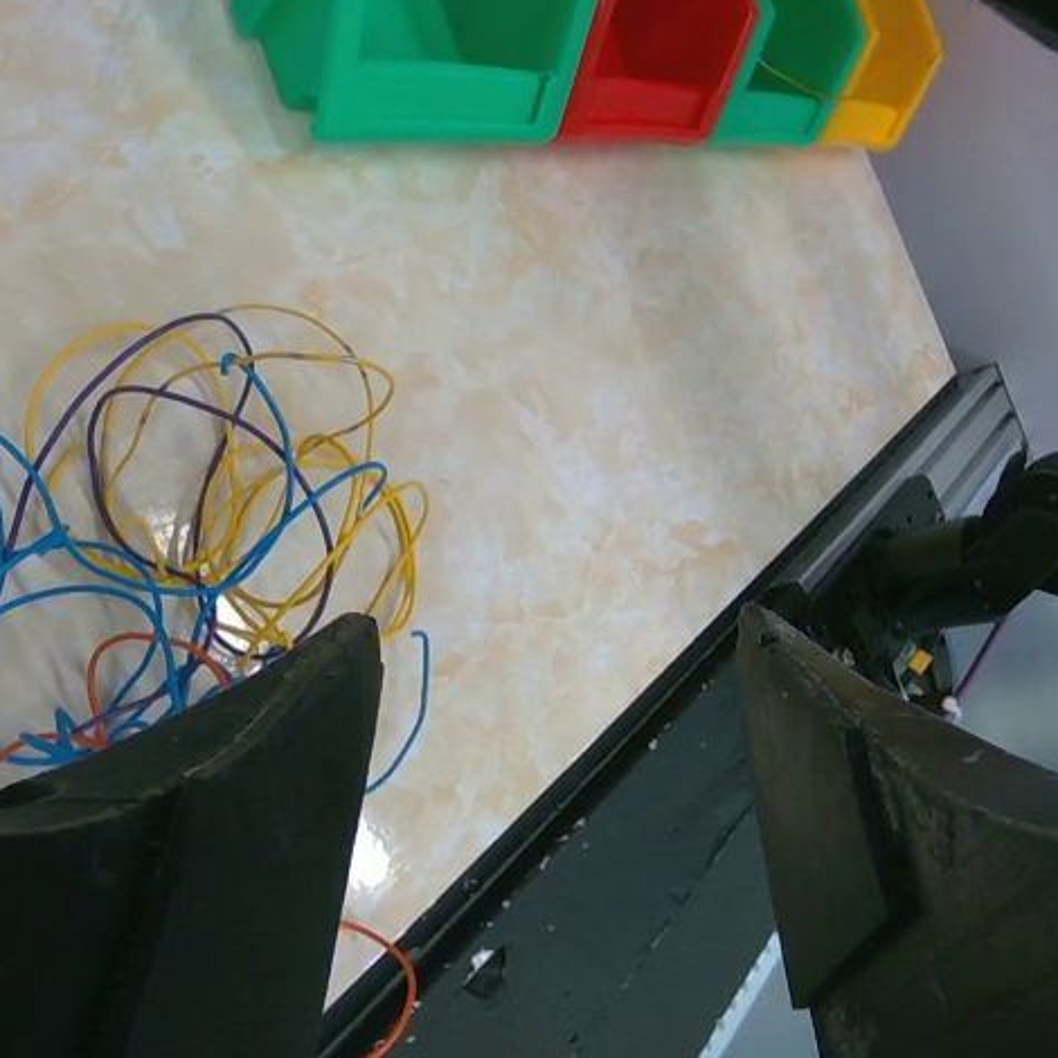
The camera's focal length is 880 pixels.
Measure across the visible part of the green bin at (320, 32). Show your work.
True size ≈ 12.3 cm
Edge pixels: (269, 60), (579, 60)
Size in the image = 579 - 269 = 310 px
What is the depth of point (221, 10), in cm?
31.9
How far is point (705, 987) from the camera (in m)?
0.37
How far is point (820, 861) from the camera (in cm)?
10.0
